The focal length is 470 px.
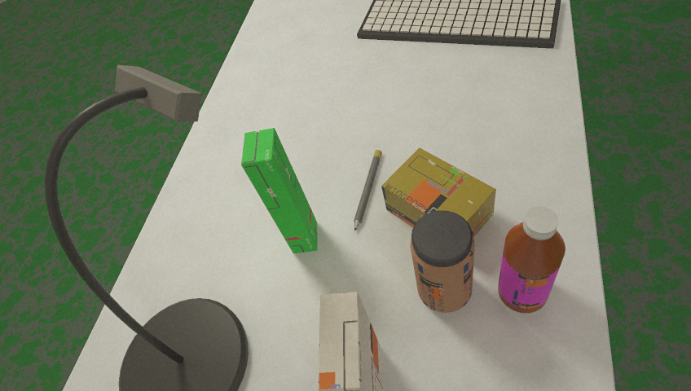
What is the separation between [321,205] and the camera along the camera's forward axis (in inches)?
28.10

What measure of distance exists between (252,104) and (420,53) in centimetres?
32.6

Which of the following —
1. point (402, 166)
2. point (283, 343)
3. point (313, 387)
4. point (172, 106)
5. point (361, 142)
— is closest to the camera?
point (172, 106)

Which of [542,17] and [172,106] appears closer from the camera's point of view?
[172,106]

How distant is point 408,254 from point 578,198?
24.2 centimetres

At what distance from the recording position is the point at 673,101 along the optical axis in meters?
1.56

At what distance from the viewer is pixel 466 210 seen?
59.0cm

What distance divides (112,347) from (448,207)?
490mm

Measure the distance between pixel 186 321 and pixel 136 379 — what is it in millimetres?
88

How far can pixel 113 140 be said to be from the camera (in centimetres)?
199.8

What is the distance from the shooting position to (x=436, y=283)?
512 mm

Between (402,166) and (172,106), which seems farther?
(402,166)

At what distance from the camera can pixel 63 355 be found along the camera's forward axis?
4.764 ft

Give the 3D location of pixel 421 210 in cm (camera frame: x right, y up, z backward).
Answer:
(9.7, -1.9, -60.2)

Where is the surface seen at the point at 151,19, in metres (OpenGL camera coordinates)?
(-1.036, 0.941, -2.519)

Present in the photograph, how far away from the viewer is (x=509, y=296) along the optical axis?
54.8 centimetres

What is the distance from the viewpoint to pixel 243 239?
0.71 m

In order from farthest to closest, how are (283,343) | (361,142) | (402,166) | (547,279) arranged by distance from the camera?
1. (361,142)
2. (402,166)
3. (283,343)
4. (547,279)

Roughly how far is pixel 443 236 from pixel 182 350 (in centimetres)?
36.4

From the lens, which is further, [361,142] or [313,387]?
[361,142]

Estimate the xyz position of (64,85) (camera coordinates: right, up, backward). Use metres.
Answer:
(-1.374, 0.541, -2.313)

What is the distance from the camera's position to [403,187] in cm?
62.8

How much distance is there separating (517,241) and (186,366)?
422 mm
